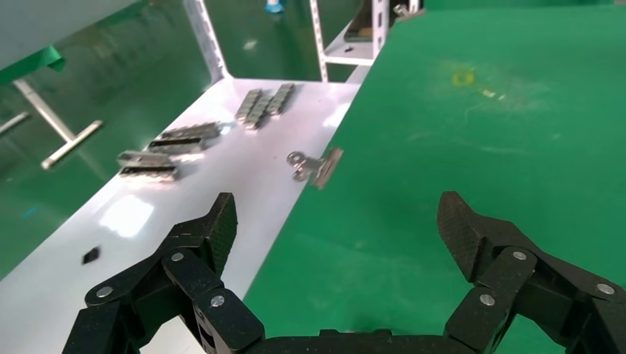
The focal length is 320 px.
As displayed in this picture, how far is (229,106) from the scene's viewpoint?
0.77m

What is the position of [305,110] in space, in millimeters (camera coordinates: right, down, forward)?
(-17, -155, 711)

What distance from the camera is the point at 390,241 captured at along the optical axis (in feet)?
1.12

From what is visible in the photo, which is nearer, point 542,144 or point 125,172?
point 542,144

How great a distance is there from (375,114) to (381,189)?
147 mm

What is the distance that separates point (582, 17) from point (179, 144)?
0.80 m

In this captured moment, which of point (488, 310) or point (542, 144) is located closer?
point (488, 310)

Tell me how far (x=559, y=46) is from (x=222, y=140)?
633mm

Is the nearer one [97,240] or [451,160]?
[451,160]

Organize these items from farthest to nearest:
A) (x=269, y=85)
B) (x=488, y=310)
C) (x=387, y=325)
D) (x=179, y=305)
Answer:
(x=269, y=85)
(x=387, y=325)
(x=179, y=305)
(x=488, y=310)

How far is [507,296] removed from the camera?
0.287 ft

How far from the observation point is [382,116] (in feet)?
1.57

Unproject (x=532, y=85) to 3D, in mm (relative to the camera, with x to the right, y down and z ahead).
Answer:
(325, -143, 473)

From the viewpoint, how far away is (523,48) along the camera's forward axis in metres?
0.54

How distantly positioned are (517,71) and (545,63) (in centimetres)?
5.1

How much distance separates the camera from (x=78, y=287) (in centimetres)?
46.0

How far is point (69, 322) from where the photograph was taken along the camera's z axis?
0.42 metres

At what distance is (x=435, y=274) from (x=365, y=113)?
268mm

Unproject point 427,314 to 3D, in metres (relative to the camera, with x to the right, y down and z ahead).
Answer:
(0.102, 0.120, 0.285)

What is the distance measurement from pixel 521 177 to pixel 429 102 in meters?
0.18

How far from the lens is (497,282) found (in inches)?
3.66

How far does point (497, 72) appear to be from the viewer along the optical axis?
50.7 centimetres

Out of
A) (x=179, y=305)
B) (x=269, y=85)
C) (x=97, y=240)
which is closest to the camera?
(x=179, y=305)
